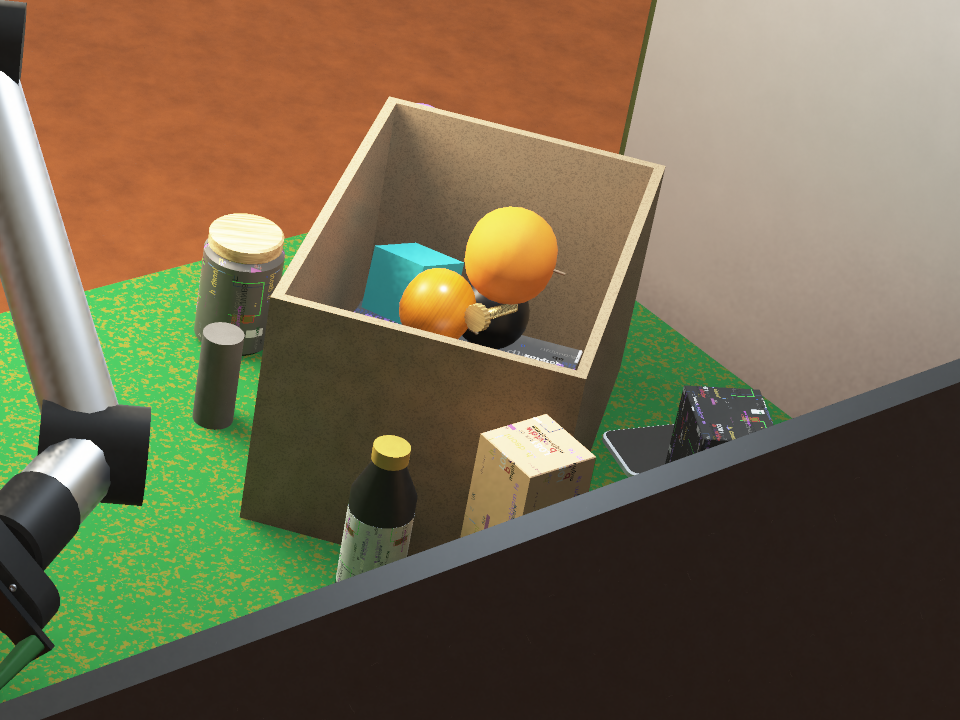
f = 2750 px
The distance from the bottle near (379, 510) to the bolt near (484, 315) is 0.24 meters.
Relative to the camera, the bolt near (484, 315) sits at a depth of 2.33 meters.
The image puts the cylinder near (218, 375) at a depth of 2.37 meters.
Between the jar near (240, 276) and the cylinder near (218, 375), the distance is 0.12 meters.
